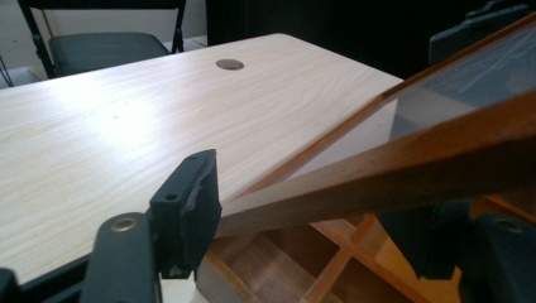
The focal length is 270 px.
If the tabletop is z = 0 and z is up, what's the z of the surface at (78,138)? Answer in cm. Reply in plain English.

Relative to the tabletop, the height of the surface at (78,138) is 0.0 cm.

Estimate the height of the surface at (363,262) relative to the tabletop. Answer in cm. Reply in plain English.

Relative to the tabletop, the height of the surface at (363,262) is 5.1 cm.

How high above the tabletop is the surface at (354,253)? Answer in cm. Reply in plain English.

Relative to the tabletop, the height of the surface at (354,253) is 5.2 cm.

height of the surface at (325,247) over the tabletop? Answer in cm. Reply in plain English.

Measured up from the tabletop, the surface at (325,247) is at 4.0 cm.

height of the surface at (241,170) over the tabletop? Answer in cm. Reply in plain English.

Relative to the tabletop, the height of the surface at (241,170) is 0.0 cm.

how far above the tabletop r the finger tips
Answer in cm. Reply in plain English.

The fingertips are 12.0 cm off the tabletop.

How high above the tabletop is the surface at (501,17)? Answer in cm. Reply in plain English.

Measured up from the tabletop, the surface at (501,17) is at 16.2 cm.

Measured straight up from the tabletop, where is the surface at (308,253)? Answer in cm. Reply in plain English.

Relative to the tabletop, the height of the surface at (308,253) is 2.1 cm.

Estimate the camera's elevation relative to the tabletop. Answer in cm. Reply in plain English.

The lens's height over the tabletop is 19.4 cm.

